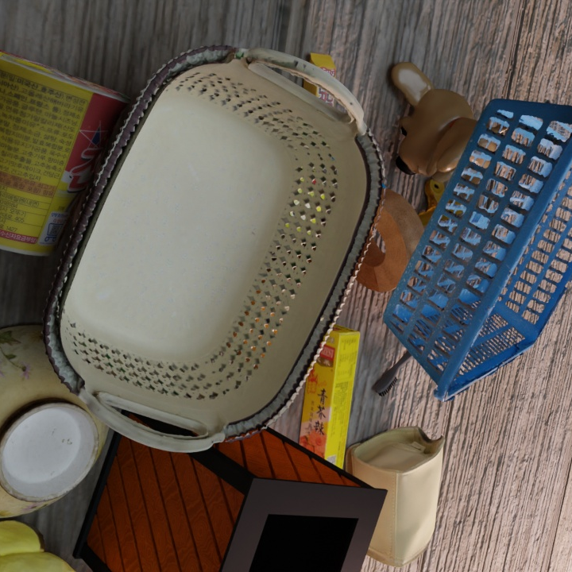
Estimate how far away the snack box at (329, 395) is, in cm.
71.6
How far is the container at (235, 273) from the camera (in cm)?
50.3
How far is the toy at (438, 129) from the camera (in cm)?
70.5
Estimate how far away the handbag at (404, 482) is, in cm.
79.8
